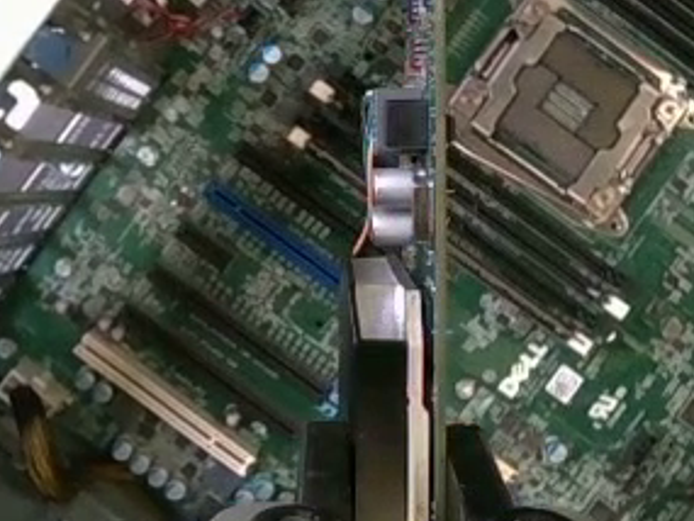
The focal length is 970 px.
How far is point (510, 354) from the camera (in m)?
0.402
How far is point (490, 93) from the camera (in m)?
0.399
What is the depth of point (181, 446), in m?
0.398
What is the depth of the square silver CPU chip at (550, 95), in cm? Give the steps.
True size: about 8.2 cm
Endpoints: (482, 56), (653, 154)
Apparent size = sqrt((653 - 482)^2 + (154 - 56)^2) = 197 px
Depth = focal length * true size / apparent size = 970 * 8.2 / 197 = 40.4 cm
